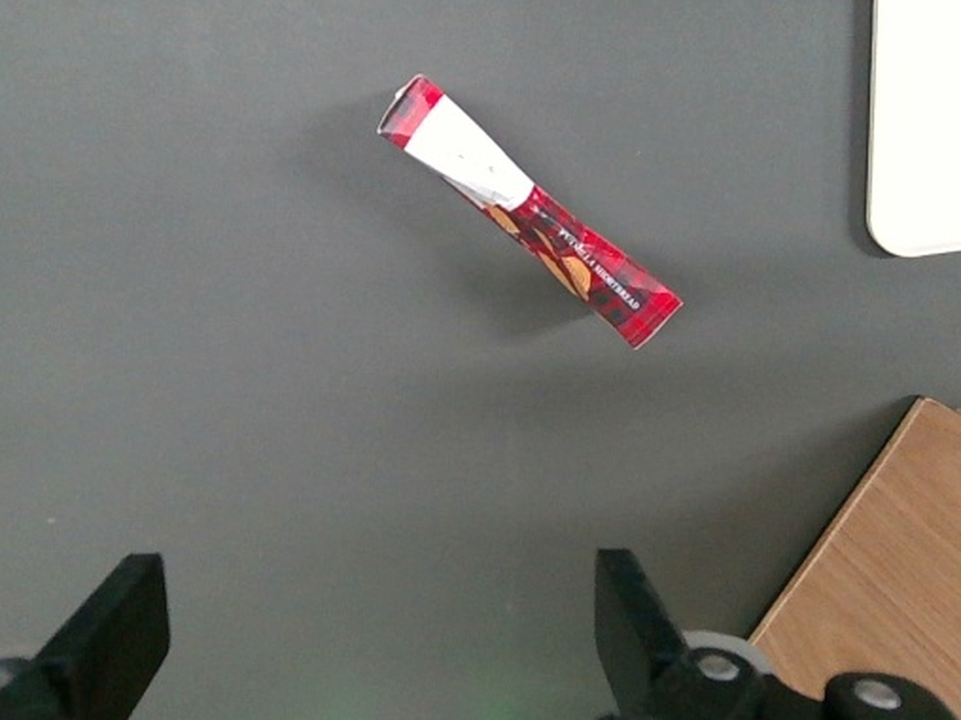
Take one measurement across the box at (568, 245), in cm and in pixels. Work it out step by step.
Actual span: about 21.1 cm
Edges: (394, 98), (663, 325)
Span in pixels = sqrt((663 - 394)^2 + (325 - 98)^2) = 352 px
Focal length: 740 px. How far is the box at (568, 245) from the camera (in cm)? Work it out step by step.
Depth = focal length * actual span / span in pixels = 740 * 21.1 / 352 = 44.4 cm
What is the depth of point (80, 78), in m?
0.51
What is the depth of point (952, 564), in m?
0.49
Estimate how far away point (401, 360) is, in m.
0.57
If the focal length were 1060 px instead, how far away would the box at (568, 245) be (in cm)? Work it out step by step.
Depth = focal length * actual span / span in pixels = 1060 * 21.1 / 352 = 63.5 cm
